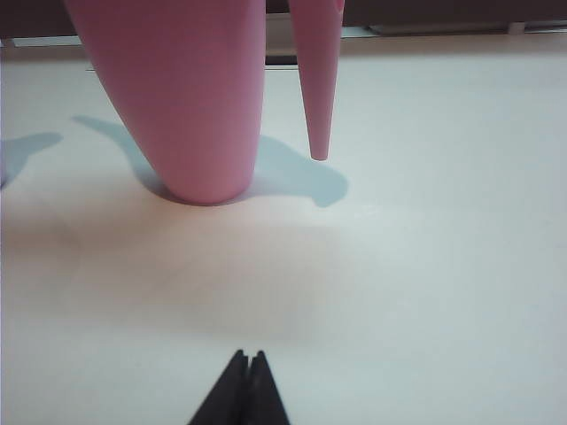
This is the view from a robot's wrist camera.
To bring the watering can @ (177, 97) into the middle of the view after focusing on the handle leg @ (317, 80), should I tell the operator to pan left or right?
1. right
2. left
2
After swapping the watering can @ (177, 97) with the handle leg @ (317, 80), is the watering can @ (177, 97) on the right or left side of the handle leg @ (317, 80), as seen by the camera?
1. left
2. right
2
